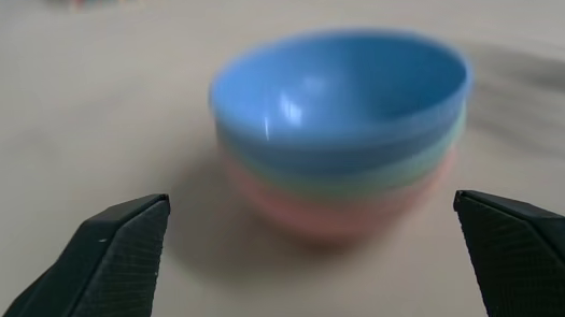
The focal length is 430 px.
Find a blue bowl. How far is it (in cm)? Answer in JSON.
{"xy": [280, 101], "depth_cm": 27.4}
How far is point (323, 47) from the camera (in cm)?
27.8
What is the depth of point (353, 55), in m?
0.277
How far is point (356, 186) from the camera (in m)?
0.190
